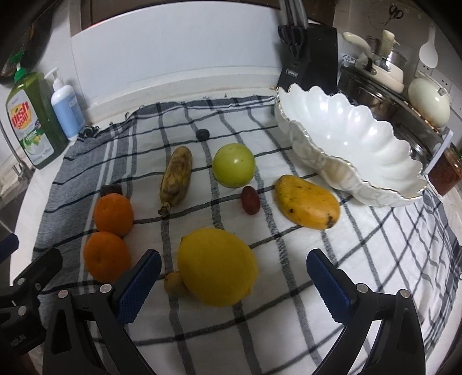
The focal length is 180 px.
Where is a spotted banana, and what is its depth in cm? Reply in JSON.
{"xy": [177, 177], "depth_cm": 17.9}
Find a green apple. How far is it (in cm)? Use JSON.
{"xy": [234, 165], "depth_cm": 18.0}
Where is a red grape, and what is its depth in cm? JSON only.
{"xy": [250, 200], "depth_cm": 17.9}
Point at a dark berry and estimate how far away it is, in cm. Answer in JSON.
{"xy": [203, 134], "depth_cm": 25.2}
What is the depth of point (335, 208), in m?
0.153
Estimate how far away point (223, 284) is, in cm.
10.4
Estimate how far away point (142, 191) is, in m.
0.193
